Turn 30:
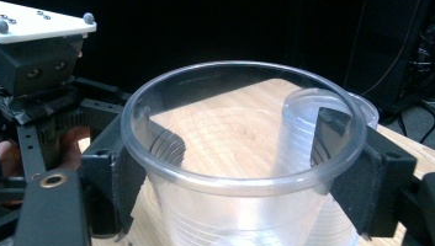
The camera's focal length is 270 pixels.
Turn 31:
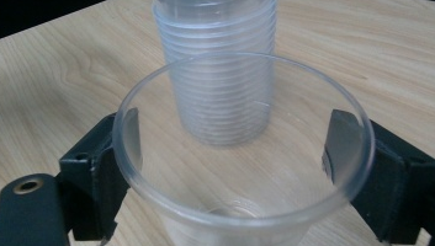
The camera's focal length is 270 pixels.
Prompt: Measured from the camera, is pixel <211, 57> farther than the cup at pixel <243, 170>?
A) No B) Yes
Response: A) No

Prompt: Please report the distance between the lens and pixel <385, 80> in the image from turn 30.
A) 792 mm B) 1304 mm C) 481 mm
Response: B) 1304 mm

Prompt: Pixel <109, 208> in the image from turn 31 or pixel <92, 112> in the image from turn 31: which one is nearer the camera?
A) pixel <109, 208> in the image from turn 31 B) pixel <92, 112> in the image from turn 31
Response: A) pixel <109, 208> in the image from turn 31

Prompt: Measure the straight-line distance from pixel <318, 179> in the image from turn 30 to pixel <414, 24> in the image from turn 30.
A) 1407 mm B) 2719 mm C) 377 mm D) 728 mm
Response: A) 1407 mm

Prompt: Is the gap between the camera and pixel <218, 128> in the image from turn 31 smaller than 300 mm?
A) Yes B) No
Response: A) Yes

